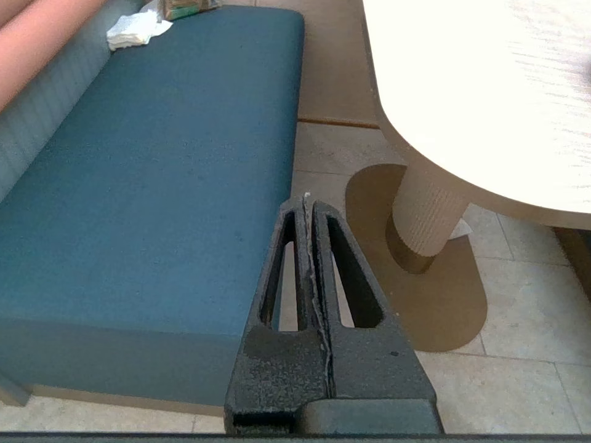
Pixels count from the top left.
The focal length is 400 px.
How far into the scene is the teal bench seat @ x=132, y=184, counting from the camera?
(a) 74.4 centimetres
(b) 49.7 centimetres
a
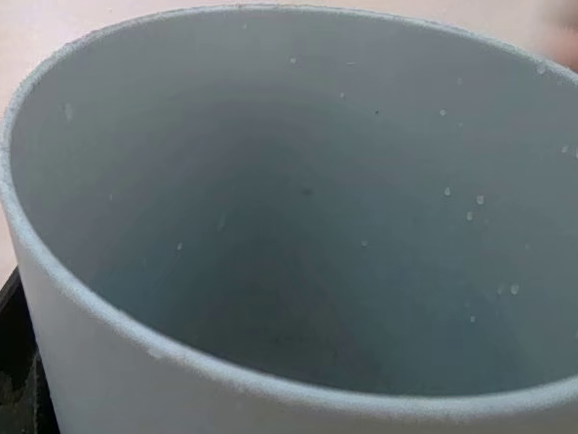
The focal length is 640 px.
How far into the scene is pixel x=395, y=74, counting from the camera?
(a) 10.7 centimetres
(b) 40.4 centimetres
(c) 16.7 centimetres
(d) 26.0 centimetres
a
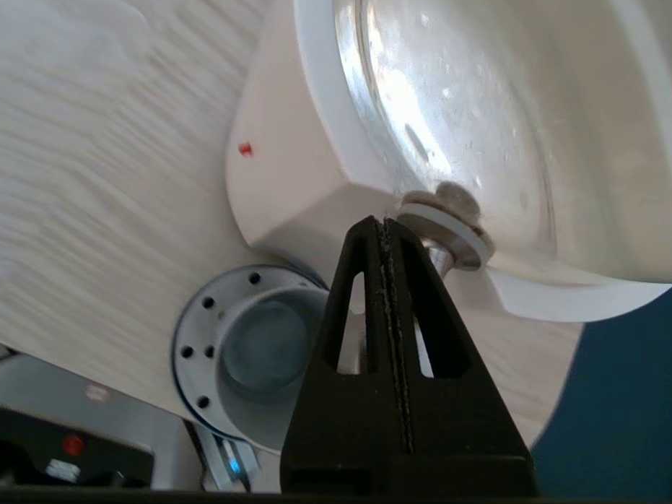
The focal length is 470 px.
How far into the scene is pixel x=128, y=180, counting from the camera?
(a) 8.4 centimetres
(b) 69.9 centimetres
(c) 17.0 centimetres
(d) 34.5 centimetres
d
